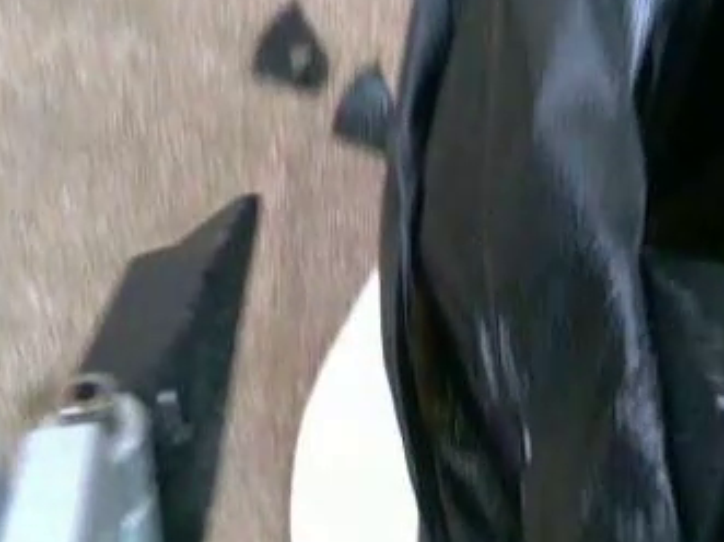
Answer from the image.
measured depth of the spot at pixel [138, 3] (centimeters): 39.6
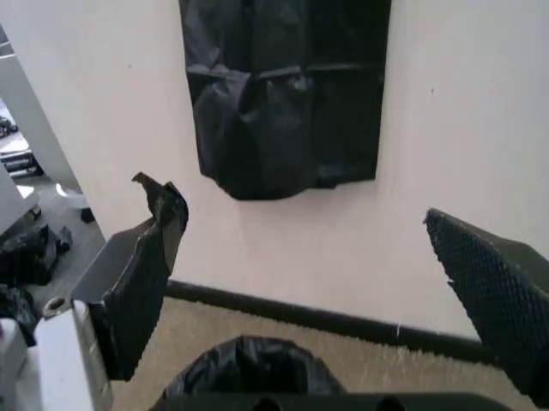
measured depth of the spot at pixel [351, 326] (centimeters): 64.1
